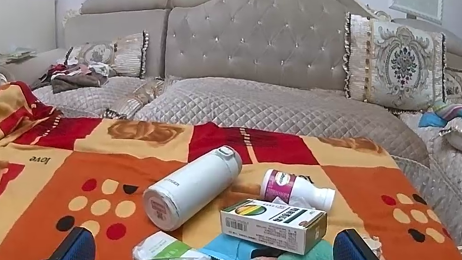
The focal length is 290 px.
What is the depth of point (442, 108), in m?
1.096
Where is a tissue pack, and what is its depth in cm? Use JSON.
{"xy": [172, 259], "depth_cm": 29.3}
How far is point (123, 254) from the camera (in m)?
0.320
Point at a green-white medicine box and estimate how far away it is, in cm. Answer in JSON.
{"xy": [271, 224], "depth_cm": 25.8}
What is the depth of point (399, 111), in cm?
142.0
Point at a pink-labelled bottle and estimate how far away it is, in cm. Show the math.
Position in the image: (294, 190)
Endpoints: (261, 183), (334, 199)
Span in pixels = sqrt((334 - 261)^2 + (199 - 183)^2) = 75 px
Physical span ≈ 10.8 cm
Distance from the camera = focal length * physical span / span in pixels = 290 * 10.8 / 75 = 41.8 cm
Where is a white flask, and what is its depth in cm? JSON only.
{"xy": [191, 187], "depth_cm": 36.3}
